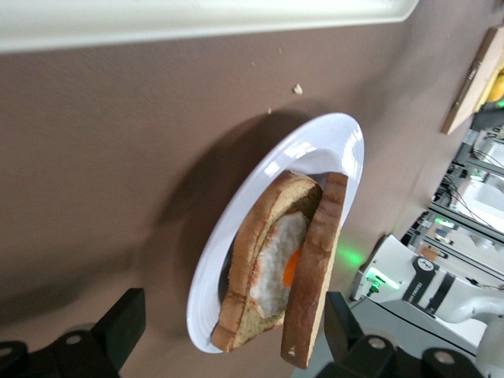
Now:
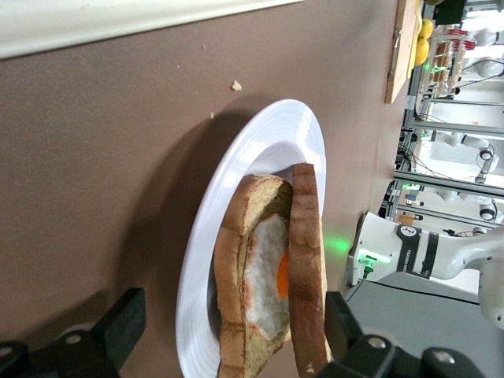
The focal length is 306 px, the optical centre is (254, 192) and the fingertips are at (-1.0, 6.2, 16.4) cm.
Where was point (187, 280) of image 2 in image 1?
[212, 244]
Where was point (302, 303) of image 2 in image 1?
[301, 294]
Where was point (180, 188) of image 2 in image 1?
[227, 166]
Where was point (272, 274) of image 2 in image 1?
[282, 263]
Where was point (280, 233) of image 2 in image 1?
[300, 230]
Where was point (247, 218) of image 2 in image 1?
[274, 208]
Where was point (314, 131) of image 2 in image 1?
[358, 146]
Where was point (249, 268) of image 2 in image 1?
[264, 251]
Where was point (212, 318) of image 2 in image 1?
[221, 284]
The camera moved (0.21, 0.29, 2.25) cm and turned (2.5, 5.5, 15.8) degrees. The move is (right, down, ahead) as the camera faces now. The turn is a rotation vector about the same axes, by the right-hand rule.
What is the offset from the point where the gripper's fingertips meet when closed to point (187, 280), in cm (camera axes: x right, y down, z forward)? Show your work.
Same point in image 1: (212, 244)
Lens distortion: small
Without the rotation = (212, 244) rotated by (-2.5, -5.5, -15.8) degrees = (200, 272)
Disparity in x = 200 − 187 = 13 px
Pixels from centre = 200 − 254 = -54 px
Depth = (focal length × move right − pixels from centre × move ahead) ÷ disparity = (306 × 0.21 − (-54) × 2.25) ÷ 13 = (64.26 − (-121.5)) ÷ 13 = 185.76 ÷ 13 = 14.3 cm
Right of the camera = (x − centre x) × depth ÷ focal length = (187 − 254) × 14.3 ÷ 306 = -3.1 cm
Down from the camera = (y − centre y) × depth ÷ focal length = (280 − 192) × 14.3 ÷ 306 = 4.1 cm
From the fingertips = (right, down, depth) − fingertips = (-3.1, 4.1, 14.3) − (-1.0, 6.2, 16.4) = (-2.1, -2.1, -2.1) cm
Is that point where the fingertips would close? no
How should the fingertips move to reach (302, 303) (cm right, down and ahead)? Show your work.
Same point in image 1: (301, 294)
Lens distortion: small
Without the rotation = (301, 294) rotated by (-2.5, -5.5, -15.8) degrees = (300, 295)
Disparity in y = 295 − 303 = -8 px, too small to triangulate
Depth ≈ 18.3 cm
Right of the camera = (x − centre x) × depth ÷ focal length = (302 − 254) × 18.3 ÷ 306 = 2.9 cm
Down from the camera = (y − centre y) × depth ÷ focal length = (303 − 192) × 18.3 ÷ 306 = 6.6 cm
From the fingertips = (right, down, depth) − fingertips = (2.9, 6.6, 18.3) − (-1.0, 6.2, 16.4) = (3.9, 0.4, 1.9) cm
Is that point where the fingertips would close? no
